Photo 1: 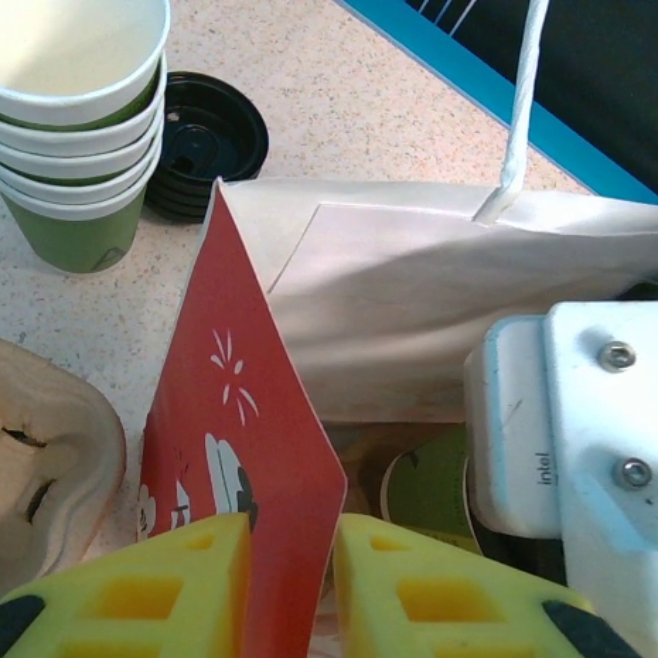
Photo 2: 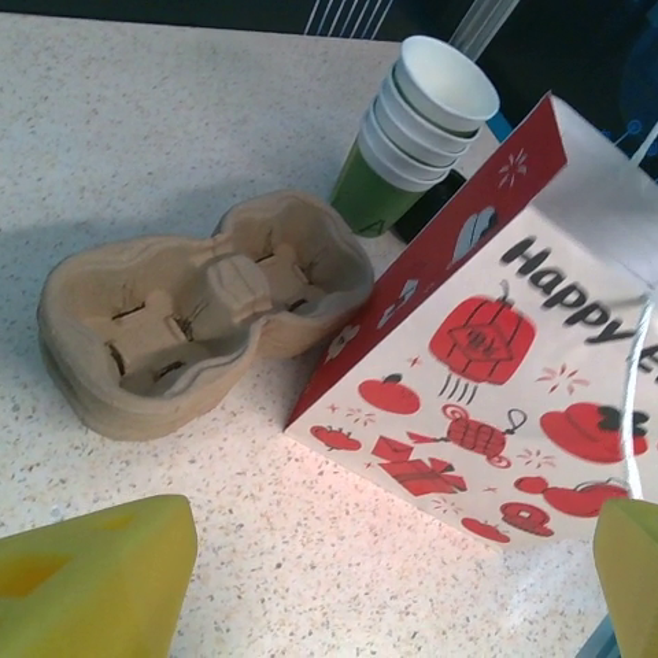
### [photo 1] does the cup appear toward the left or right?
left

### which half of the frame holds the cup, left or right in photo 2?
right

